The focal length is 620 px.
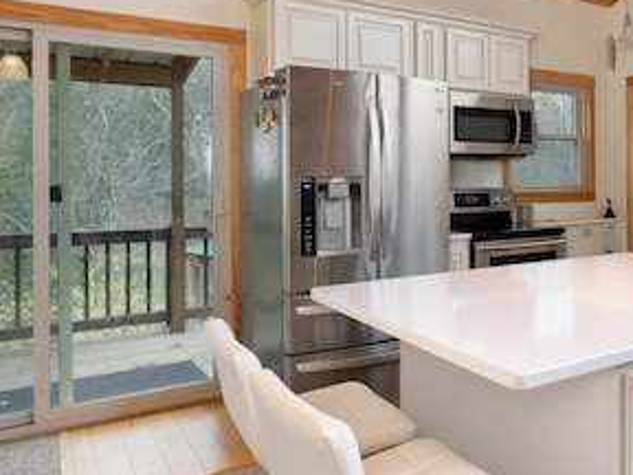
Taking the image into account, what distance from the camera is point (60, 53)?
11.7 feet

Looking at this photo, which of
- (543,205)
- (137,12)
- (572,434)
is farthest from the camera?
(543,205)

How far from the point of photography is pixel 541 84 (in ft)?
15.3

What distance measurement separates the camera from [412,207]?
3.51 m

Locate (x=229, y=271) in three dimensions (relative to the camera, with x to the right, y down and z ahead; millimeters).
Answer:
(-471, 185, 3912)

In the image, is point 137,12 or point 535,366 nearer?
point 535,366

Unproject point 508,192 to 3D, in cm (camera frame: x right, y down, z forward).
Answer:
(137, -32, 425)

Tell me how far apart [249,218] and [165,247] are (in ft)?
1.69

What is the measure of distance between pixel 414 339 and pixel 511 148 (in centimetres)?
294

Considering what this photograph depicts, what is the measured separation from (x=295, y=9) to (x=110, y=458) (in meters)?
2.42

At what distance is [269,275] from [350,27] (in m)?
1.49

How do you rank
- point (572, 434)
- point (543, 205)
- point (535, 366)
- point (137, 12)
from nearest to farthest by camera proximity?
point (535, 366)
point (572, 434)
point (137, 12)
point (543, 205)

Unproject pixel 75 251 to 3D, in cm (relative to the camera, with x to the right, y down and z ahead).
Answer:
(-124, 5, 373)

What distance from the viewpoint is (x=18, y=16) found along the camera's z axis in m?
3.38

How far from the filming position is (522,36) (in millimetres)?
4137

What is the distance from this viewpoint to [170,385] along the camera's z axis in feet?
12.8

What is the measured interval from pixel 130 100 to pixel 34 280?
106cm

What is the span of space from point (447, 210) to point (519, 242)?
0.67 meters

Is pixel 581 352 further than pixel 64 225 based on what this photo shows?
No

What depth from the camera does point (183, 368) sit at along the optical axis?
13.1 ft

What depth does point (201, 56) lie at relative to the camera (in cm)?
378

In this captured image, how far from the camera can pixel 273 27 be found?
3.44 metres

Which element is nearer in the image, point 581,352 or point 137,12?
point 581,352
